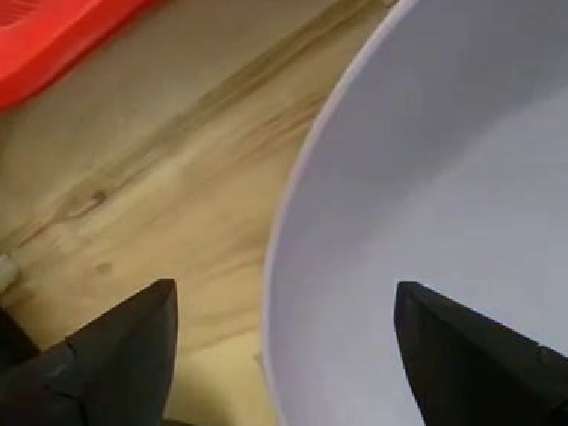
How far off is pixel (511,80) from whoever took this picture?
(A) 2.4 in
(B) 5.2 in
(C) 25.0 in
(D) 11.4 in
(B)
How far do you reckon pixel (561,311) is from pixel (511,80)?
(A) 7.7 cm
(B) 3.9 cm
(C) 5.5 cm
(A)
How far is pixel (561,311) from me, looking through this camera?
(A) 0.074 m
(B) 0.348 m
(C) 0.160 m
(C)
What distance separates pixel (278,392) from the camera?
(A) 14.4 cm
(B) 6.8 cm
(A)
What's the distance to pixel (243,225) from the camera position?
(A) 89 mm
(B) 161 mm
(B)
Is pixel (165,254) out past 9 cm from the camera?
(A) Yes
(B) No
(A)
